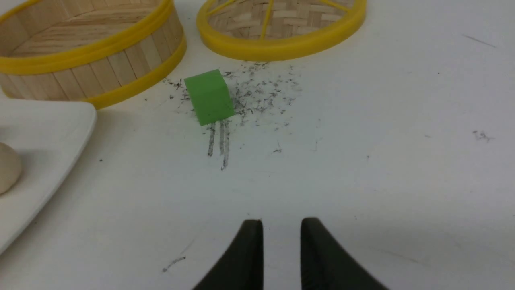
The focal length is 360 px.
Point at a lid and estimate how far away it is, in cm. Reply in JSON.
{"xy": [281, 24], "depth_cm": 42.9}
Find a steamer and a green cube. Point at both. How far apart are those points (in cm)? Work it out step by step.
Steamer: at (85, 48), depth ≈ 35.3 cm
Green cube: at (210, 97), depth ≈ 33.6 cm
Gap in the image plane ≈ 13.2 cm
Depth gap = 35.3 − 33.6 = 1.7 cm
Distance = √(gap in the image plane² + depth gap²) = √(13.2² + 1.7²) = 13.3 cm
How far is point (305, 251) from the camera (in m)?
0.10
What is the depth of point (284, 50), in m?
0.41
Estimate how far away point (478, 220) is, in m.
0.24
